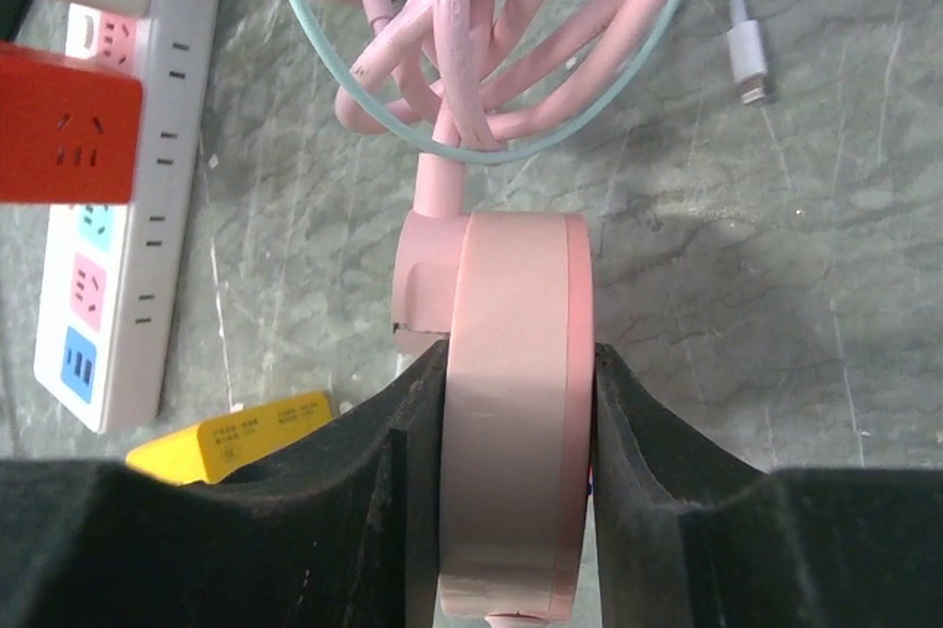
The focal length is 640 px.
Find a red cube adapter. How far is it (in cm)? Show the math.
Location: (65, 107)
Endpoints: (13, 202), (32, 51)
Apparent size = √((32 - 13)² + (202 - 51)²) = 152 px
True size ≈ 6.2 cm
Depth = focal length · true size / apparent size = 640 · 6.2 / 152 = 26.1 cm
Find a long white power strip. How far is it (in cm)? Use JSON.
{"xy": [112, 243], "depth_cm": 30.9}
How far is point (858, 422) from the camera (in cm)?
17.2
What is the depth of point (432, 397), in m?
0.109
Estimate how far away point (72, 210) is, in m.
0.327
